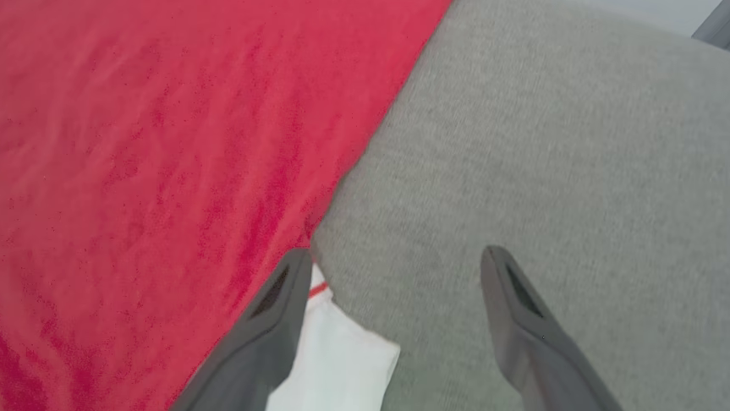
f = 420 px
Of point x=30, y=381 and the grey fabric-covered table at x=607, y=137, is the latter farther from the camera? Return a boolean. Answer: true
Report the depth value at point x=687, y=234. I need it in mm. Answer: About 233 millimetres.
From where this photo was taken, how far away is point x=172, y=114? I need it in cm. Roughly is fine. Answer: The depth is 26 centimetres.
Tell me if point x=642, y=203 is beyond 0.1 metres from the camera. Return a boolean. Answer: true
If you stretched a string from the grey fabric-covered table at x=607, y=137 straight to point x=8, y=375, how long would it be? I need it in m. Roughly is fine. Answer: Around 0.36 metres, point to point.
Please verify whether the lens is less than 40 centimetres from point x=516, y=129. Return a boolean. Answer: true
